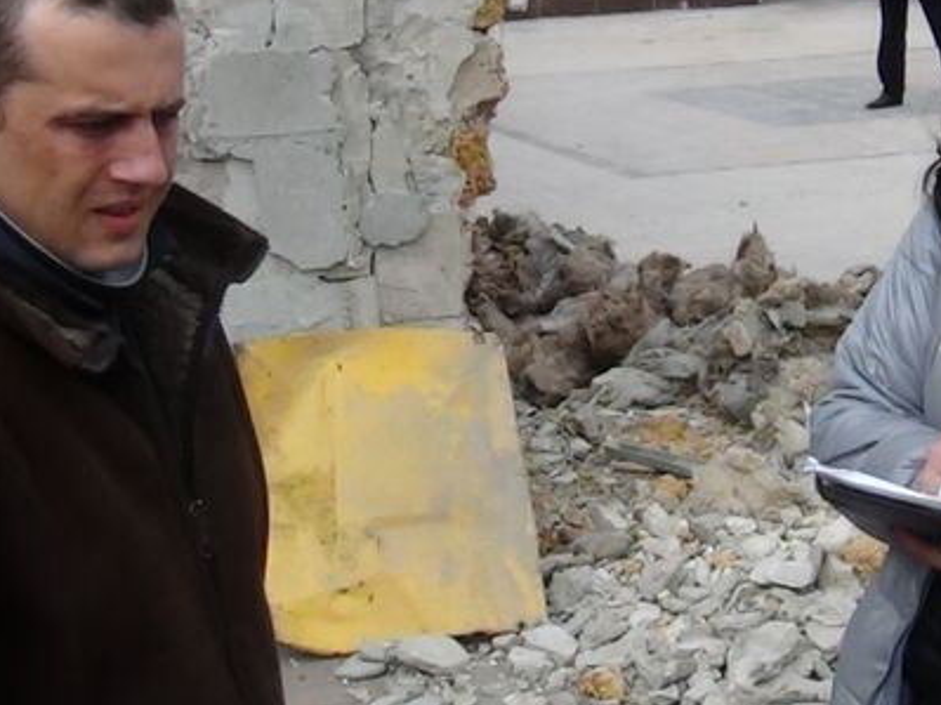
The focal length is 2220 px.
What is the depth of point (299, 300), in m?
5.285
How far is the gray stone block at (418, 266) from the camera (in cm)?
538.3
